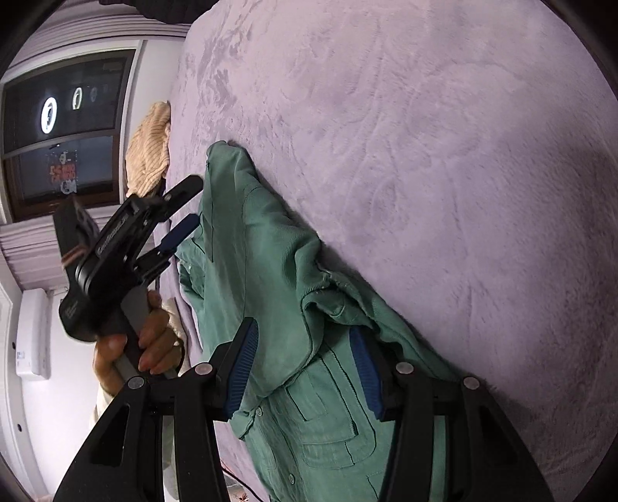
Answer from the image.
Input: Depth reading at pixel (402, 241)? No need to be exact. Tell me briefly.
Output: 84 millimetres from the camera.
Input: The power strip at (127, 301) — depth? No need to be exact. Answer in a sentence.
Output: I don't see the power strip anywhere in the frame.
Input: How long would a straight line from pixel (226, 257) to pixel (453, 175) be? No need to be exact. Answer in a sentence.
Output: That's roughly 214 millimetres.
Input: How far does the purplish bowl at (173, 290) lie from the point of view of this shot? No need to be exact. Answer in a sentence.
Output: This photo doesn't show any purplish bowl.
